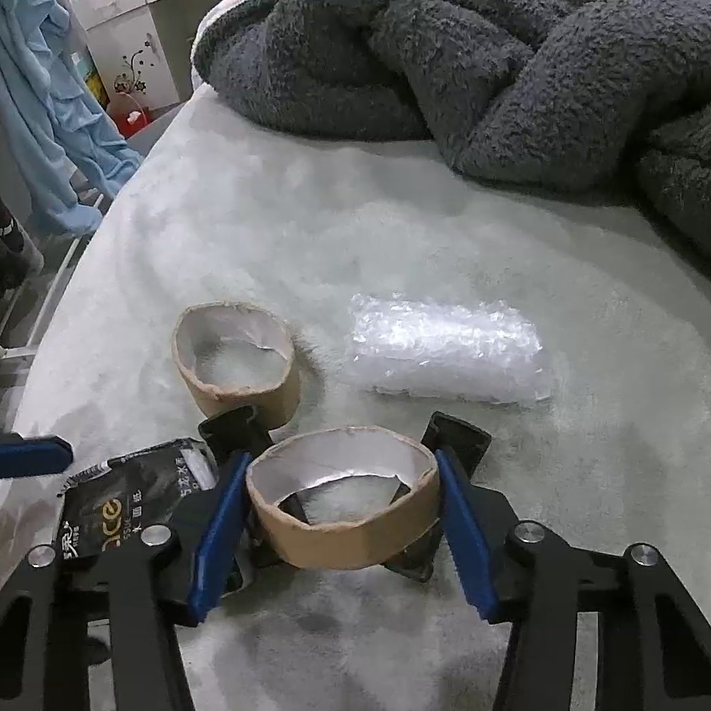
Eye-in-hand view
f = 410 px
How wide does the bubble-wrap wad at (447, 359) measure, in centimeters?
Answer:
Probably around 3.0 cm.
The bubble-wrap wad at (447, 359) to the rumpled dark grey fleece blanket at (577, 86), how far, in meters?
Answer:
About 0.153 m.
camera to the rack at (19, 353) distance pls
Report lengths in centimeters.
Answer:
It's about 70.2 cm away.
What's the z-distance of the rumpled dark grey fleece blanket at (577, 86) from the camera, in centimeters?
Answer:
Around 14.2 cm.
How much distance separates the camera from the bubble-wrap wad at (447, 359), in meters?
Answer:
That's 0.122 m.
